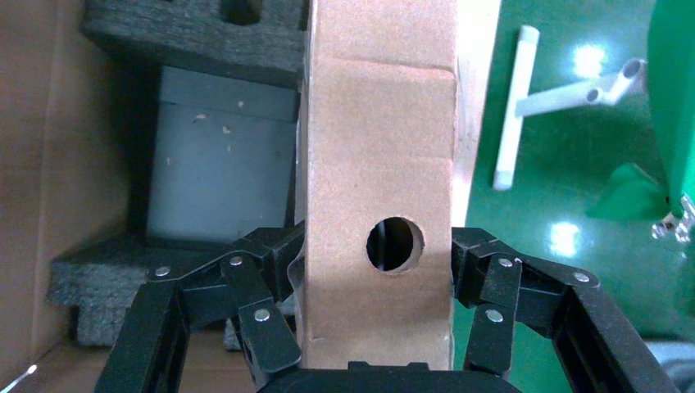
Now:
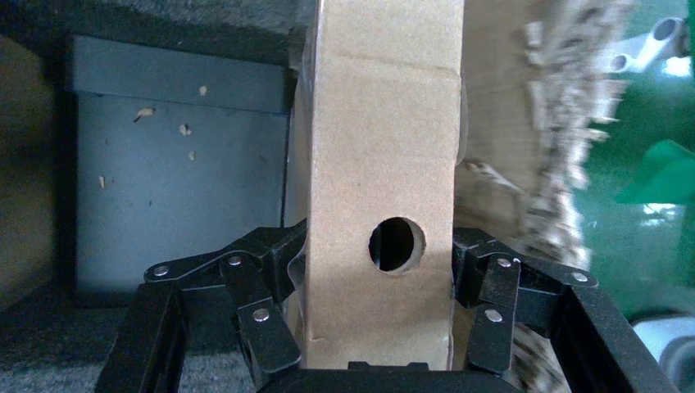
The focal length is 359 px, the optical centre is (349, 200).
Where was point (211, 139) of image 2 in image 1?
[243, 137]
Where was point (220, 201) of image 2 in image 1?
[246, 181]
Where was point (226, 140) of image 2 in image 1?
[253, 138]
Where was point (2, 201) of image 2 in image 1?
[111, 169]
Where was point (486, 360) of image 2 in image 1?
on the gripper
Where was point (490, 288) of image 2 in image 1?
on the gripper
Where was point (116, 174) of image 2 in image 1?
[178, 157]
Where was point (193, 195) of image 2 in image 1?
[228, 175]
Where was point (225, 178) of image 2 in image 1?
[251, 165]
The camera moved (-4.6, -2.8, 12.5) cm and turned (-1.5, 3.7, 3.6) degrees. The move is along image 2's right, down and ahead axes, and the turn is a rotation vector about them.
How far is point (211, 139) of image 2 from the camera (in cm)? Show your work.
Match in image 1: (243, 137)
Lens distortion: small
Corrected for the turn = (243, 137) rotated by (1.5, -3.7, -3.6) degrees = (213, 133)
Parallax in y = 133 - 139 = -6 px, too small to triangulate
Depth ≈ 31.1 cm
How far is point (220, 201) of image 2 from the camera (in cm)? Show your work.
Match in image 1: (246, 181)
Lens distortion: small
Corrected for the turn = (246, 181) rotated by (1.5, -3.7, -3.6) degrees = (219, 178)
Parallax in y = 178 - 201 = -23 px
Pixels from centre = 178 - 200 = -22 px
Depth = (focal length * move down - pixels from centre * move ahead) / parallax = (359 * (-2.8) - (-22) * 12.5) / (-23) = (-1005.2 - (-275)) / (-23) = -730.2 / (-23) = 31.7 cm
